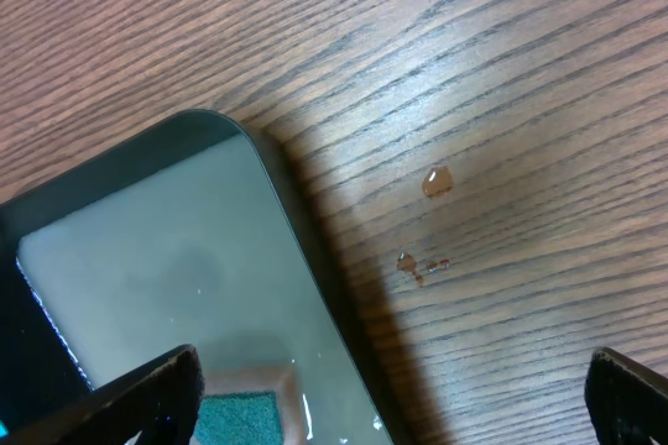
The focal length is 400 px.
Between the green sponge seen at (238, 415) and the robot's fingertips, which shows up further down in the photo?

The green sponge seen at (238, 415) is further down in the photo.

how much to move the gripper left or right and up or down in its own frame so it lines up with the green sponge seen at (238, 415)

Move 3.0in left and 3.7in down.

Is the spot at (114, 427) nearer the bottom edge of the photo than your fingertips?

Yes.

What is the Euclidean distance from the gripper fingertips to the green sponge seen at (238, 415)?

Estimated at 5.4in.

